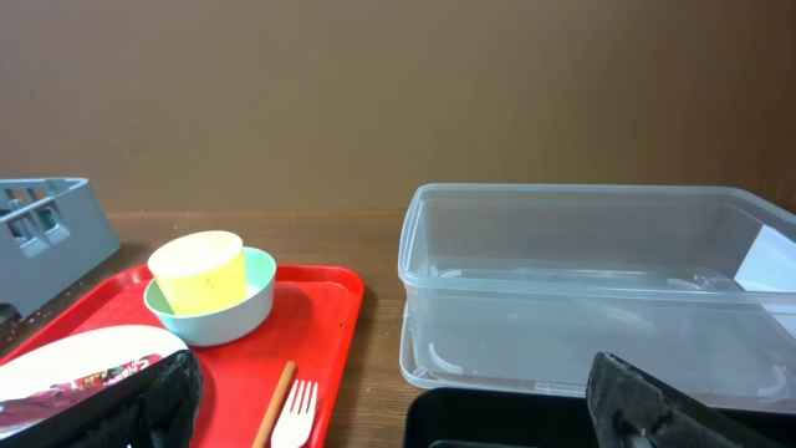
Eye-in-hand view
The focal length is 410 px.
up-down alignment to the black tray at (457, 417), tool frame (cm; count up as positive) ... -15.8
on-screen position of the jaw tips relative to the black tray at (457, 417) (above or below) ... above
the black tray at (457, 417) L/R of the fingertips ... right
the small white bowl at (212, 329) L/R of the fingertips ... left
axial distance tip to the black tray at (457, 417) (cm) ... 11.9
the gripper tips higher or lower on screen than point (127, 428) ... higher
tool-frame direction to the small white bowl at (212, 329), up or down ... down
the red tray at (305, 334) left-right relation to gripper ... left
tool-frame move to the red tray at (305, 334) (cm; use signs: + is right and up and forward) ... (-8.5, -18.2, 23.0)
